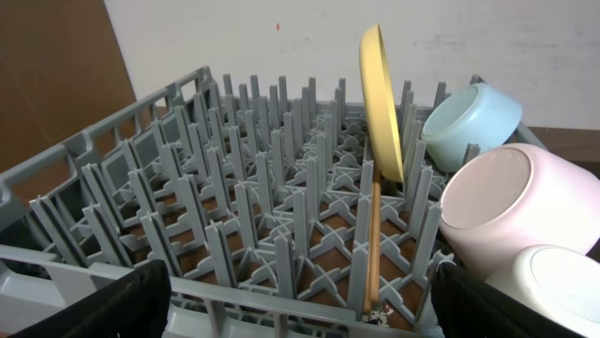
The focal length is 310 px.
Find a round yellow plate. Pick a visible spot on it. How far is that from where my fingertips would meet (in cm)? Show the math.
Where the fingertips would meet: at (298, 277), depth ≈ 9.5 cm
Round yellow plate: at (378, 93), depth ≈ 27.9 cm
Forward = object depth − fingertip depth = 27.9 − 9.5 = 18.4 cm
Right of the fingertips ≈ 7.1 cm
Down from the fingertips ≈ -10.4 cm
Straight-line distance = √(forward² + right² + down²) = √(18.4² + 7.1² + (-10.4)²) = 22.3 cm
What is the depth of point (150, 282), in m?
0.083
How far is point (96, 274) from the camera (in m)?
0.179
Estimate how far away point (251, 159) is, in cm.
44.4
